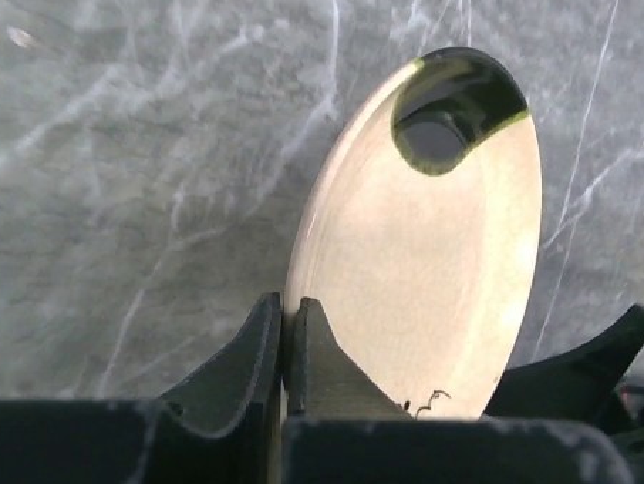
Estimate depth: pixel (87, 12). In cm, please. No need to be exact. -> 22 cm
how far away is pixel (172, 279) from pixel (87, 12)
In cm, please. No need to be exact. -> 12 cm
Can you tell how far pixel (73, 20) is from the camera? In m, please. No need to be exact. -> 0.22 m
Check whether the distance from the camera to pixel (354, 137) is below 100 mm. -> no
